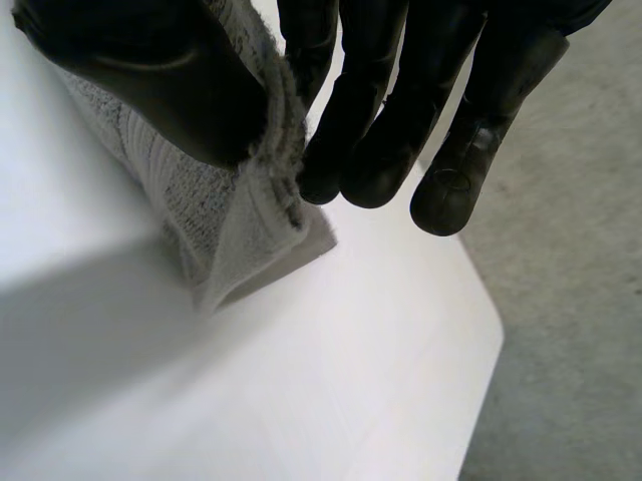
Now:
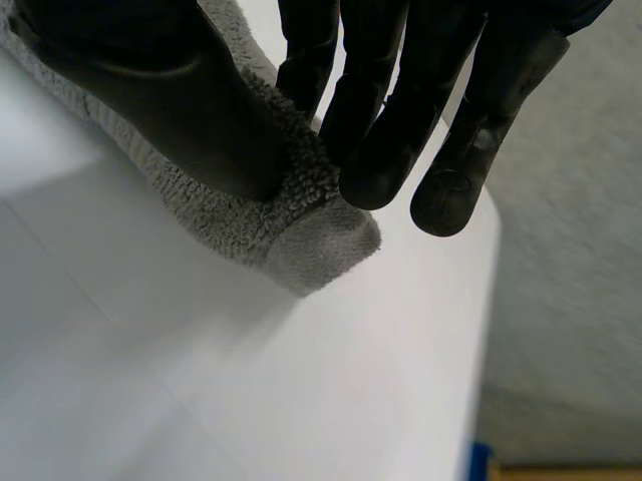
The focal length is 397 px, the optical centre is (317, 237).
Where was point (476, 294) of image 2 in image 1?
[472, 402]
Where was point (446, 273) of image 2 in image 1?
[448, 383]
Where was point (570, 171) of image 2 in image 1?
[566, 307]
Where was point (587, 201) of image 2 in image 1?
[580, 333]
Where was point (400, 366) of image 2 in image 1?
[402, 451]
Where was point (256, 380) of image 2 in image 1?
[315, 446]
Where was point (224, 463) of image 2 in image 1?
out of view
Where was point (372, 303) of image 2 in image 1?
[388, 403]
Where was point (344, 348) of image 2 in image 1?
[367, 433]
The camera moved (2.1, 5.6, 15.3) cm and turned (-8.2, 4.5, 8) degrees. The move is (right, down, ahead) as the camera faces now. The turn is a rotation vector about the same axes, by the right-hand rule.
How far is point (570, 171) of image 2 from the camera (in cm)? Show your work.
Same point in image 1: (566, 307)
Lens distortion: small
Corrected for the turn = (566, 307) rotated by (8.2, -4.5, -8) degrees = (526, 217)
Parallax in y = 217 - 171 = 46 px
Pixels from centre = 217 - 237 = -20 px
Depth = (focal length · move down - pixels from centre · move ahead) / parallax = (397 · 5.6 - (-20) · 15.3) / 46 = (2223.2 - (-306)) / 46 = 2529.2 / 46 = 55.0 cm
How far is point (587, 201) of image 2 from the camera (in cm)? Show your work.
Same point in image 1: (580, 333)
Lens distortion: small
Corrected for the turn = (580, 333) rotated by (8.2, -4.5, -8) degrees = (540, 239)
Parallax in x = 540 - 587 = -47 px
Pixels from centre = 540 - 317 = 223 px
Depth = (focal length · move right - pixels from centre · move ahead) / parallax = (397 · 2.1 - 223 · 15.3) / (-47) = (833.7 - 3411.9) / (-47) = -2578.2 / (-47) = 54.9 cm
